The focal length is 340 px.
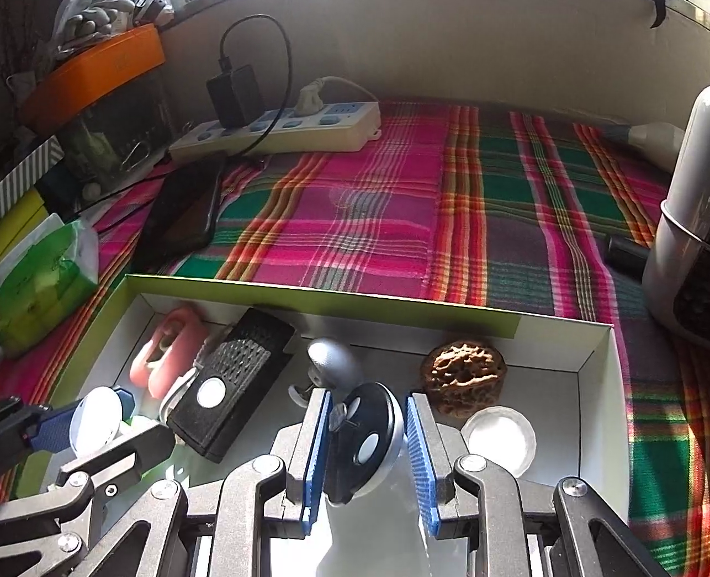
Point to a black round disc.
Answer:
(365, 441)

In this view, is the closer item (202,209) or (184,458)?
(184,458)

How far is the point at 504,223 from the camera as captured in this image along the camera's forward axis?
7.65 inches

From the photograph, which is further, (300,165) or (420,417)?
(300,165)

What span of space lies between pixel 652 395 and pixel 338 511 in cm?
14.8

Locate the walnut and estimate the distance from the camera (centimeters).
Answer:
(464, 377), 10.8 centimeters

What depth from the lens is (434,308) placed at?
11.9 centimetres

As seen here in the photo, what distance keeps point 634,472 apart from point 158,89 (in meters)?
0.668

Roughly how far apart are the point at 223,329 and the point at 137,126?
1.506 feet

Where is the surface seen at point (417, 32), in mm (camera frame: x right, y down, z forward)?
(69, -304, 313)

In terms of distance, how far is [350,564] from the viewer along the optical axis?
0.090 m

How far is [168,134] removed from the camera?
46.3 cm

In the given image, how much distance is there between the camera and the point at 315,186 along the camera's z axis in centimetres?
24.7

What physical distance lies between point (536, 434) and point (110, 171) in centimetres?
56.5

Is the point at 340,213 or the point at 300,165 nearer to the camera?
the point at 340,213

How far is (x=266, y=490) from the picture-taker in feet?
0.225

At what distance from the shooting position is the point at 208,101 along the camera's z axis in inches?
17.24

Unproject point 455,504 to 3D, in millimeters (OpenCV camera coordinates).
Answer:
(23, 49, 64)

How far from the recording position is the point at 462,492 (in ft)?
0.222

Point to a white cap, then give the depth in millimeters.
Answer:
(500,438), 96 millimeters
